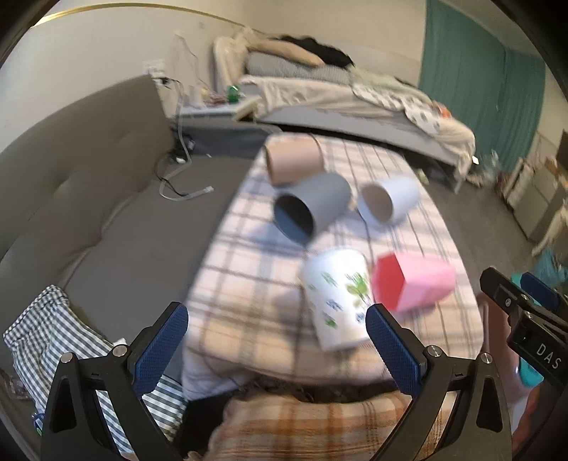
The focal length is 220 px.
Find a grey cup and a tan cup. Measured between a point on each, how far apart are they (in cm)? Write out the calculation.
Grey cup: pixel (312, 207), depth: about 24.2 cm
Tan cup: pixel (293, 160), depth: about 33.1 cm
Difference in the image plane: about 9.4 cm
Depth difference = 33.1 - 24.2 = 8.9 cm
Straight-line distance = sqrt(difference in the image plane^2 + depth difference^2) = sqrt(9.4^2 + 8.9^2) = 12.9 cm
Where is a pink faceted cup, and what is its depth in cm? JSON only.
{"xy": [414, 280], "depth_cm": 17.7}
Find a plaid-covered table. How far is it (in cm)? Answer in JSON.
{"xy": [249, 270], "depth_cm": 25.4}
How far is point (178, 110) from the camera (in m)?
1.02
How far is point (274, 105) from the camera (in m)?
1.35
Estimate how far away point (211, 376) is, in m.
0.22
